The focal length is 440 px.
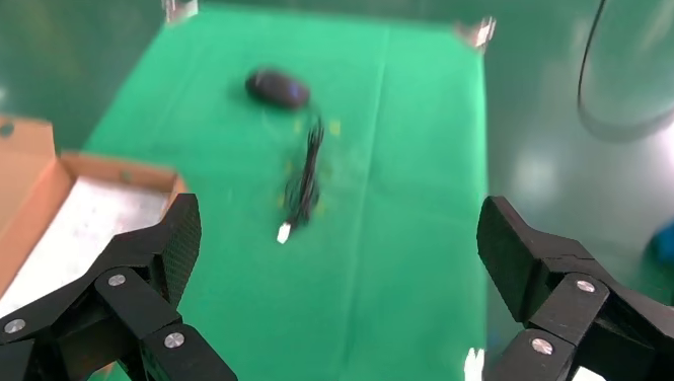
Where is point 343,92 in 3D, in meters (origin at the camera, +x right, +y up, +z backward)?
(0.009, 0.160, -0.718)

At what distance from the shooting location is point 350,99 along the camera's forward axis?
707mm

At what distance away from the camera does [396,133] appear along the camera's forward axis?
0.67 meters

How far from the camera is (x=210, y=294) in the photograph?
1.707 feet

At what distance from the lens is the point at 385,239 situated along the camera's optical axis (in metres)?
0.56

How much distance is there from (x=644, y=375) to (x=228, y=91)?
69.8cm

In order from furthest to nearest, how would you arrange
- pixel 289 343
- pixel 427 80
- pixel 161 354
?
1. pixel 427 80
2. pixel 289 343
3. pixel 161 354

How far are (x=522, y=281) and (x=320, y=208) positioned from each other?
0.47 meters

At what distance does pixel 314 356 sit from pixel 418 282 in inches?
5.87

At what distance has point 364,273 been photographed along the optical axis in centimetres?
53.8

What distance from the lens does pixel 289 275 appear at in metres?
0.54

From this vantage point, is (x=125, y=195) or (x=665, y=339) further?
(x=125, y=195)

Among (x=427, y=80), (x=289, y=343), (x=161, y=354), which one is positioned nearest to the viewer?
(x=161, y=354)

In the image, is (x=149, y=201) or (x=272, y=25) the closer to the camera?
(x=149, y=201)

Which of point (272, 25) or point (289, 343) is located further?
point (272, 25)

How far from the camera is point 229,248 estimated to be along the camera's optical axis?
21.83 inches

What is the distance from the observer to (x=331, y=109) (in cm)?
69.5

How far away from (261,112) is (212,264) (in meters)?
0.26

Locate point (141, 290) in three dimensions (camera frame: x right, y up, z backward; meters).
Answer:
(-0.045, -0.023, -0.099)

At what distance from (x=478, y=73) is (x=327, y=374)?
0.54 metres

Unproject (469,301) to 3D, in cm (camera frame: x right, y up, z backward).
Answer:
(15.3, -12.9, -52.1)

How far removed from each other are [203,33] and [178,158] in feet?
0.99

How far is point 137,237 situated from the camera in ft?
0.40
